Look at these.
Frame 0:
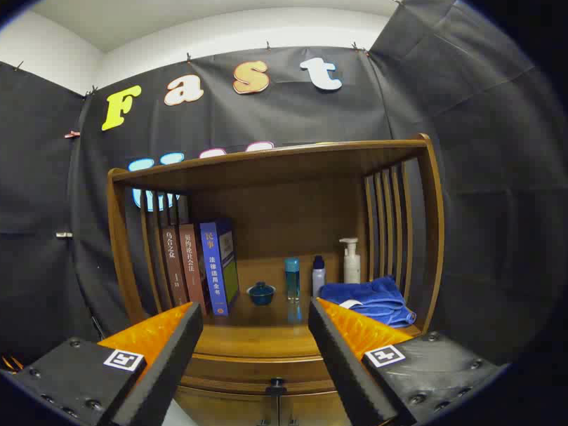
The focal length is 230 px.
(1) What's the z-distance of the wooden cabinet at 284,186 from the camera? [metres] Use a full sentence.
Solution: The range from the camera to the wooden cabinet at 284,186 is 0.671 m.
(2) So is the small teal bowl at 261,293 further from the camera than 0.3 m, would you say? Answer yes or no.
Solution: yes
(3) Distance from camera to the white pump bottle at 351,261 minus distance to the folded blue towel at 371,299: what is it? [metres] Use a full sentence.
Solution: Seen from the camera, the white pump bottle at 351,261 lies further off than the folded blue towel at 371,299 by about 0.161 m.
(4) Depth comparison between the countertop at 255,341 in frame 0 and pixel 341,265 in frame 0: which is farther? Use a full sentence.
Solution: Depth comparison of the countertop at 255,341 in frame 0 and pixel 341,265 in frame 0: the farther is pixel 341,265 in frame 0.
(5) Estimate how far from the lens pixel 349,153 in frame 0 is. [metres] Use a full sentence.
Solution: Pixel 349,153 in frame 0 sits 0.338 m from the camera.
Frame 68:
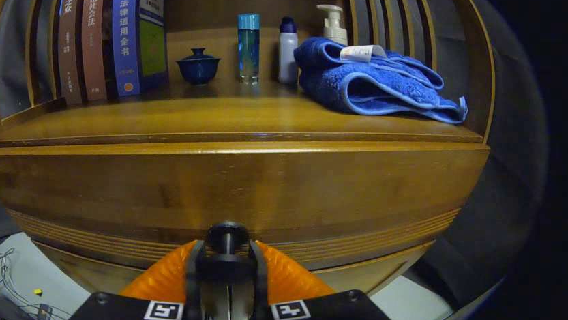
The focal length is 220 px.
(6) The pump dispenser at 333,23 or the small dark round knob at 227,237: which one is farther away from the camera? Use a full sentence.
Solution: As for the pump dispenser at 333,23 and the small dark round knob at 227,237, the farther away is the pump dispenser.
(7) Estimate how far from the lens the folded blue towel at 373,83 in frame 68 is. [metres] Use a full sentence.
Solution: The camera's distance to the folded blue towel at 373,83 in frame 68 comes out to 0.169 m.
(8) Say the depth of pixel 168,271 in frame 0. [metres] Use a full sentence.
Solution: The distance between the lens and pixel 168,271 in frame 0 is 0.479 m.
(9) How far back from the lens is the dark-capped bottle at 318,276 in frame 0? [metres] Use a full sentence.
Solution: The distance from the camera to the dark-capped bottle at 318,276 in frame 0 is 0.560 m.
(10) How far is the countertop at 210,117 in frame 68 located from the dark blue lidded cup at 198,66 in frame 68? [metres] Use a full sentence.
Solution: The distance separating the countertop at 210,117 in frame 68 and the dark blue lidded cup at 198,66 in frame 68 is roughly 0.211 m.
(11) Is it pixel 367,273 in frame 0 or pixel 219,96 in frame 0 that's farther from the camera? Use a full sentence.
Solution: Of the pair pixel 367,273 in frame 0 and pixel 219,96 in frame 0, the one farther out is pixel 219,96 in frame 0.
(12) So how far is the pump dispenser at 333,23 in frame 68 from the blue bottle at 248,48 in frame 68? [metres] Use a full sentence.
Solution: Between the pump dispenser at 333,23 in frame 68 and the blue bottle at 248,48 in frame 68, the distance is 0.165 m.
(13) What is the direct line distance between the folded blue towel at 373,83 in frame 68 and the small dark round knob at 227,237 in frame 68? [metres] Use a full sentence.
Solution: The actual distance between the folded blue towel at 373,83 in frame 68 and the small dark round knob at 227,237 in frame 68 is close to 0.174 m.
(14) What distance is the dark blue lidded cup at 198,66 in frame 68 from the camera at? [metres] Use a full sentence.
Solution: From the lens, the dark blue lidded cup at 198,66 in frame 68 is about 0.295 m away.
